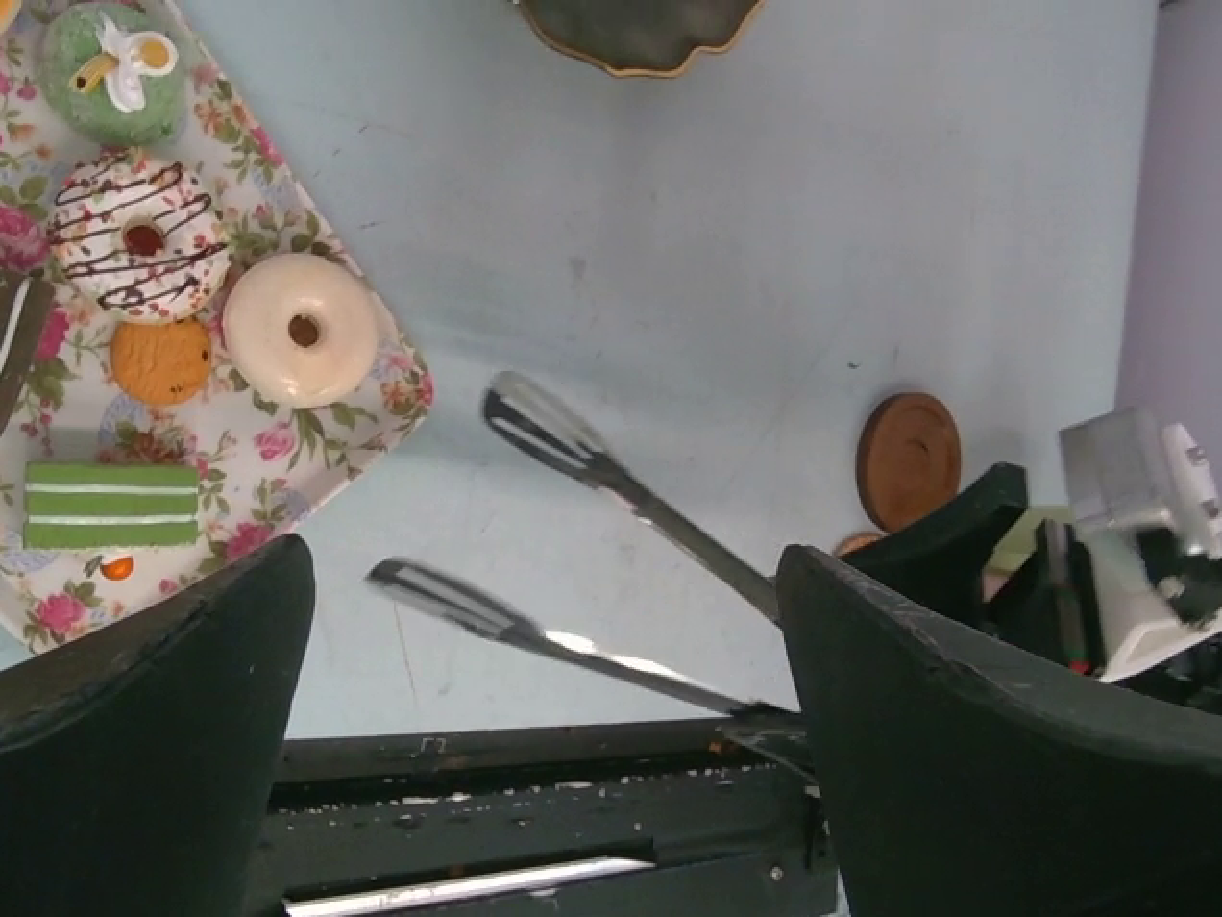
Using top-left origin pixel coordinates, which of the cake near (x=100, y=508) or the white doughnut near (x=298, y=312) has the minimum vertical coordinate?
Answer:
The white doughnut.
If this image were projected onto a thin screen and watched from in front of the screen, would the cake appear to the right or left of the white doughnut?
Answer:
Left.
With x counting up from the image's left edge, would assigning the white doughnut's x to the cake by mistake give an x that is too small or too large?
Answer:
Too large.
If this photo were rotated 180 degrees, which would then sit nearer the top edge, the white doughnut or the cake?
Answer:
The cake.
